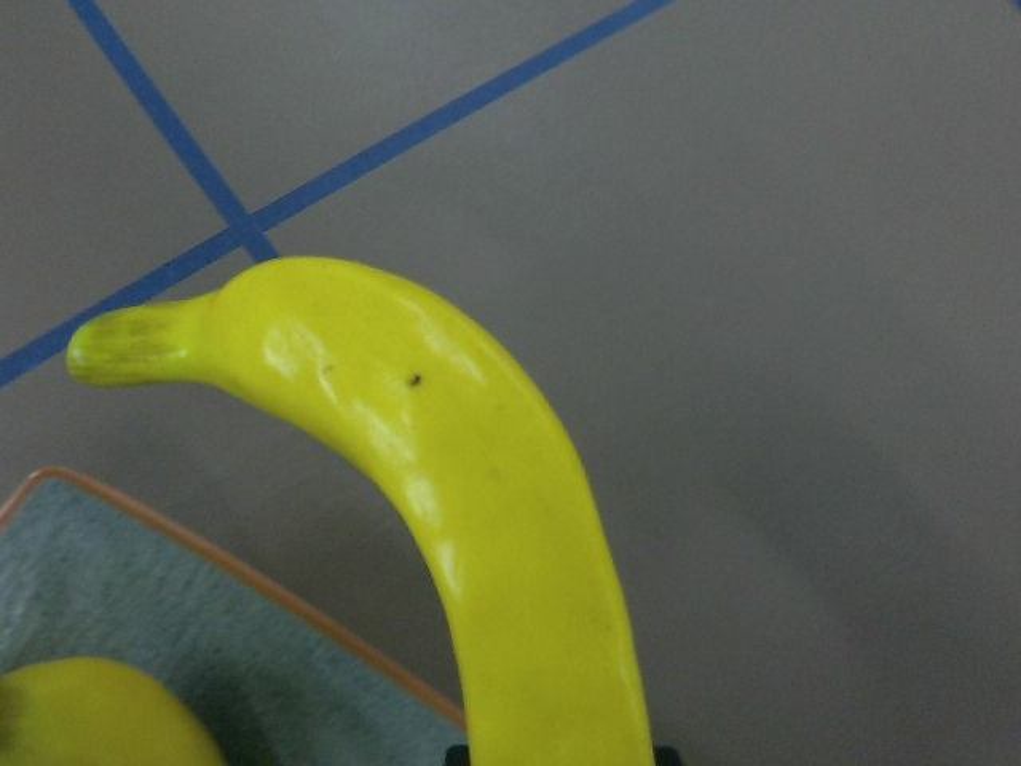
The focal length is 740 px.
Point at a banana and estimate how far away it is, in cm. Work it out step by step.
Position in the image: (339, 347)
Opposite edges: (216, 292), (645, 709)
Size in pixels = sqrt((645 - 216)^2 + (709 - 292)^2) = 598 px
Real size ≈ 11.9 cm
Distance from the camera = focal length * real size / size in pixels = 740 * 11.9 / 598 = 14.7 cm
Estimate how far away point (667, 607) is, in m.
0.284
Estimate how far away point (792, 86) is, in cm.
35.4
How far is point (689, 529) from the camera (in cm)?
29.2
